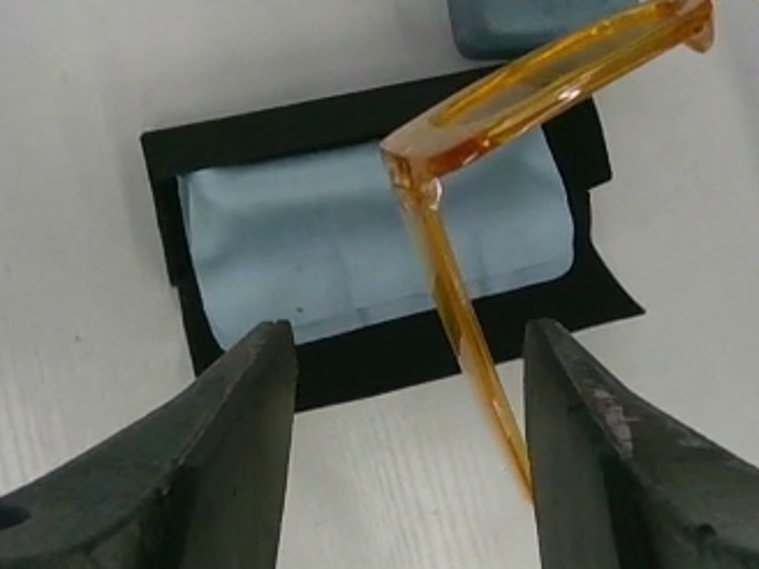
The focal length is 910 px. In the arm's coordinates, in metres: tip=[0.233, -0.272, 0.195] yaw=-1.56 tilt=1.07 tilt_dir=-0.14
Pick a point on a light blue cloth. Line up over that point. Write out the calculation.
Light blue cloth: pixel (299, 239)
Going straight down, the gripper lands at: (270, 364)
Offset right in the image ≈ 0.008 m
Offset up in the image ≈ 0.044 m
Image right, in the arm's axes = (cos(yaw), sin(yaw)) = (cos(-1.56), sin(-1.56)) = (0.011, -1.000)
Image up, in the arm's axes = (-sin(yaw), cos(yaw)) = (1.000, 0.011)
Move = offset right · image right + offset up · image up = 0.008 · (0.011, -1.000) + 0.044 · (1.000, 0.011) = (0.044, -0.008) m
Goal = tip + move = (0.233, -0.272) + (0.044, -0.008) = (0.277, -0.280) m
Distance to move = √(0.044² + (-0.008)²) = 0.045 m
Lined up already (within 0.02 m)? 0.045 ≥ 0.02, so no
